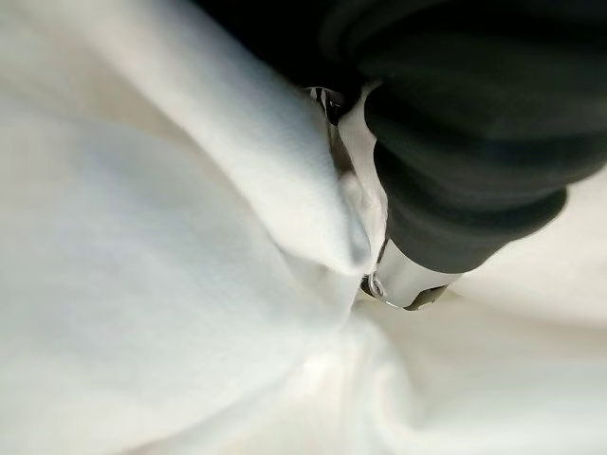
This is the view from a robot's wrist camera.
how about the point at [74, 340], is it farther than 200 millimeters from the camera
No.
What is the depth value of the point at [64, 125], in mm? Tell me briefly.
About 85 millimeters from the camera.
Can you tell how far the point at [45, 270] is from the camera, in mm? Tell me briefly.
Around 88 millimeters.
How far off is the point at [544, 217] from whoever took this picture, in mm? Tell me briefly.
Maybe 80 millimeters.
How far away from the viewer does the point at [31, 35] sit, in mm? Tell me briefly.
About 73 millimeters.
Judging from the image, how far is the point at [74, 340] from the point at [64, 125], in mm? Tell me briefly.
65 millimeters or so.
Calculate the distance from the point at [45, 270] to the point at [32, 355]. (Unit: mm) Tell me briefly.
About 26 millimeters apart.
what is distance of the point at [121, 153] to the camera
(Unit: mm) Tell me briefly.
Roughly 90 millimeters from the viewpoint.
